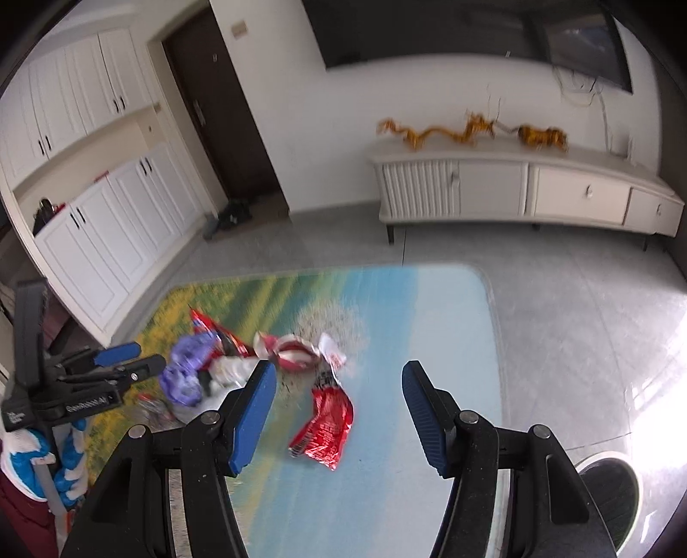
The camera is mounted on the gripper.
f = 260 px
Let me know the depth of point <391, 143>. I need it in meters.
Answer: Roughly 1.001m
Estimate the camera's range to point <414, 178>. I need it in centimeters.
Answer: Roughly 90.6cm
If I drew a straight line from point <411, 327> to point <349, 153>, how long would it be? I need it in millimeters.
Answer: Roughly 1168mm
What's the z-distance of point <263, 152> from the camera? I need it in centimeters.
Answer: Roughly 186.6cm
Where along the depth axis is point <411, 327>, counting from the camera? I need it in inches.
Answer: Roughly 10.3in
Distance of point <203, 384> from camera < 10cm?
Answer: No
